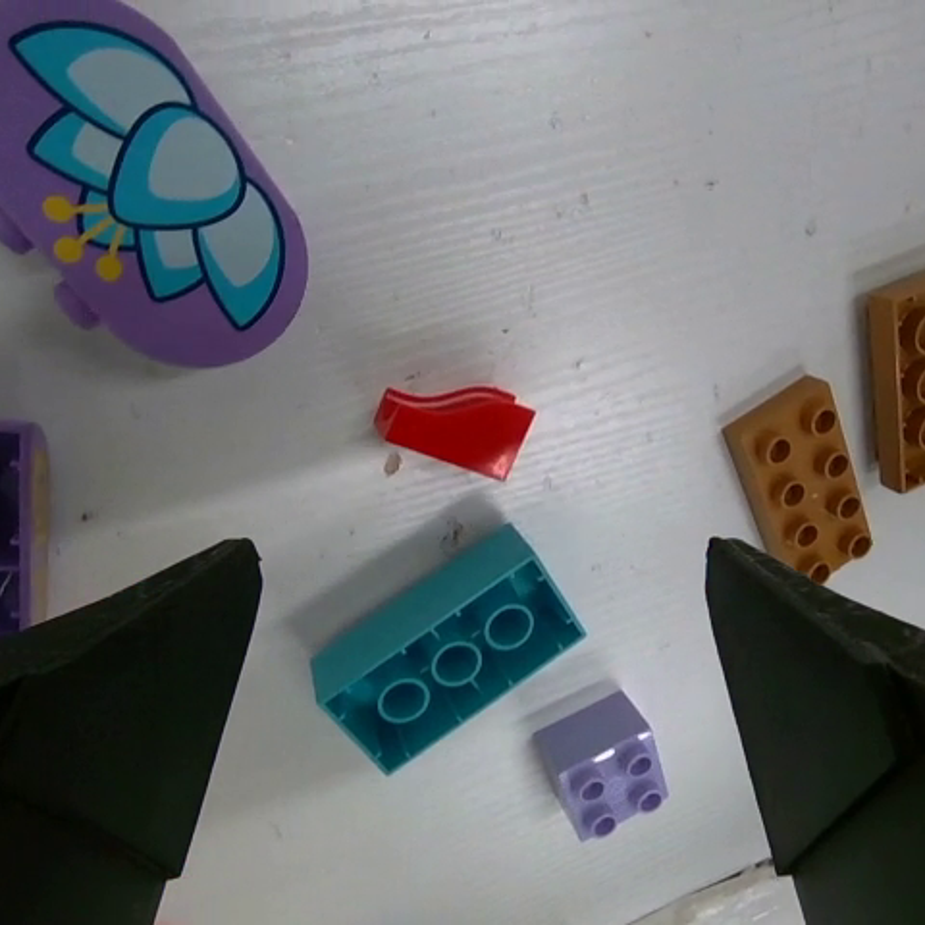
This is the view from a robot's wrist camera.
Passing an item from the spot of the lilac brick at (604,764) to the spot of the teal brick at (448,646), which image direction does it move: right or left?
left
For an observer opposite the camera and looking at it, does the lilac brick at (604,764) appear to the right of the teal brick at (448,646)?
no
